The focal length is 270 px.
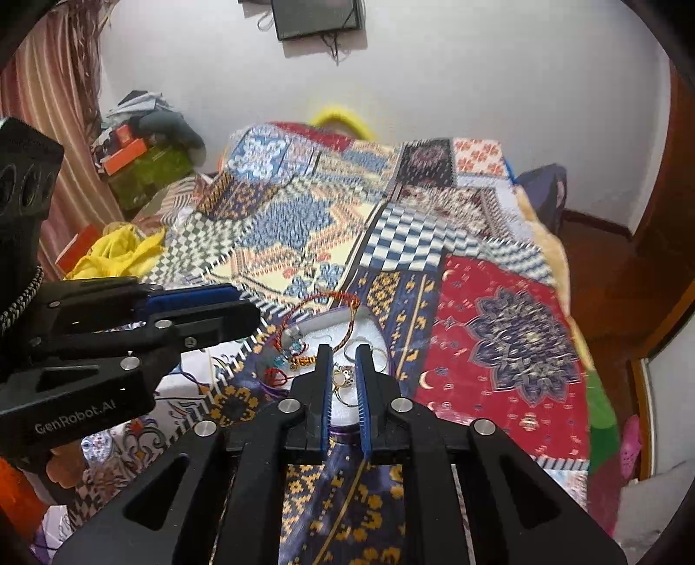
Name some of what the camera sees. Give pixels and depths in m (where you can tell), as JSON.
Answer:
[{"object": "patchwork cover", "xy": [499, 330], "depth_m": 0.195}, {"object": "red beaded bracelet", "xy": [321, 299]}, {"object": "dark screen", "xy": [319, 17]}, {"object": "red-and-gold cord bracelet", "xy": [303, 359]}]

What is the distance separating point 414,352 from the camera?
20.5 centimetres

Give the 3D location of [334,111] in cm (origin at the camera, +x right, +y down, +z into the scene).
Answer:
(-2.1, -90.1, 116.1)

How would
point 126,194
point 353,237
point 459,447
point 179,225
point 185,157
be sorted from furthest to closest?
1. point 185,157
2. point 126,194
3. point 179,225
4. point 353,237
5. point 459,447

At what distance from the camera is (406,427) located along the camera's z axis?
0.229 ft

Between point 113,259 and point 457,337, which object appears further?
point 113,259

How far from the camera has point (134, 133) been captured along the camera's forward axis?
1.011 metres

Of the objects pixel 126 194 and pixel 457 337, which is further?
pixel 126 194

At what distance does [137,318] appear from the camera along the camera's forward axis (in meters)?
0.108

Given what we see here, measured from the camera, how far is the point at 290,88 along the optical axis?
1.095 meters

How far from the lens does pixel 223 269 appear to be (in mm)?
316

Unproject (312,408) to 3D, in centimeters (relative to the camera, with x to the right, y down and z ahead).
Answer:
(-0.8, 3.9, 8.0)

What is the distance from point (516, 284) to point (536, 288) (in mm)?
33

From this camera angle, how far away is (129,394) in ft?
0.188

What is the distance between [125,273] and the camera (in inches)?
18.02

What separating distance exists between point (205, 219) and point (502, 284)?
0.526 metres

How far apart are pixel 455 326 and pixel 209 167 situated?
186.1 cm

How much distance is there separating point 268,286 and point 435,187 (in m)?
0.439
